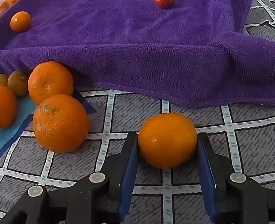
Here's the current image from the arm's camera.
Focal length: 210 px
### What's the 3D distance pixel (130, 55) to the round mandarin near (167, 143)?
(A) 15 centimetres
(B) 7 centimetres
(B)

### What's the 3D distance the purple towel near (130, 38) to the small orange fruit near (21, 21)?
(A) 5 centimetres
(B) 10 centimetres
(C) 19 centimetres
(C)

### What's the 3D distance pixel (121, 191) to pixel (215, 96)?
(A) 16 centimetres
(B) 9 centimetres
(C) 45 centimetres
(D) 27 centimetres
(B)

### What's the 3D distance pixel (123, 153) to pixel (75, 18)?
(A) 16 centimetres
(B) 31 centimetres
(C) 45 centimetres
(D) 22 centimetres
(D)

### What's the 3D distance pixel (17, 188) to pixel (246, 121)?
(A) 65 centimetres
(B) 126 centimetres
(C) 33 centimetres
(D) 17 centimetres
(D)

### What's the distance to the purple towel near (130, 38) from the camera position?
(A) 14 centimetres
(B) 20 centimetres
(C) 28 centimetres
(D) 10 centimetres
(B)

